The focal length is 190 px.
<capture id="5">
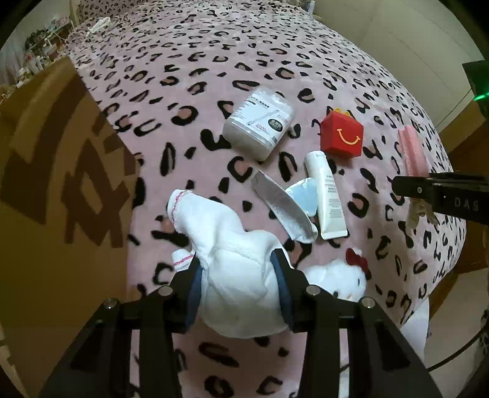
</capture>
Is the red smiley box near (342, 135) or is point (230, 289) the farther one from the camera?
red smiley box near (342, 135)

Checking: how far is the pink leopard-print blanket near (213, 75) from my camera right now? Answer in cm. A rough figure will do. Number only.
27

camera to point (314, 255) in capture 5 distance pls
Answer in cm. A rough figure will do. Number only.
20

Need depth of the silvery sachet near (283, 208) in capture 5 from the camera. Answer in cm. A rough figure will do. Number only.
21

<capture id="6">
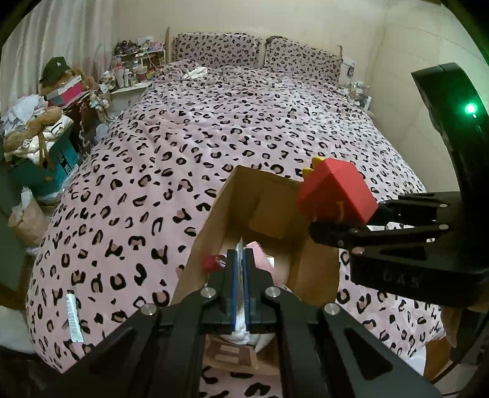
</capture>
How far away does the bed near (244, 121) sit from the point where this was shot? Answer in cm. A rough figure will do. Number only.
67

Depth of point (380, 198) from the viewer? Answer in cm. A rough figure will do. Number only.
49

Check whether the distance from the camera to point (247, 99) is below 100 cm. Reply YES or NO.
YES.

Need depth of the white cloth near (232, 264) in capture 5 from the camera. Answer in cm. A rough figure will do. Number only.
10

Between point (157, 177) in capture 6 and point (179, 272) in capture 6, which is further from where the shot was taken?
point (157, 177) in capture 6

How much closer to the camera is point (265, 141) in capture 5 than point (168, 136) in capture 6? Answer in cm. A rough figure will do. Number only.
36

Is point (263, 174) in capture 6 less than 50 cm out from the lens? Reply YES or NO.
YES.

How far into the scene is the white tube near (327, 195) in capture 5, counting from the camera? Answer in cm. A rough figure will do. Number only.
21

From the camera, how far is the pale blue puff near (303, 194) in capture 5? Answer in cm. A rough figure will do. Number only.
21

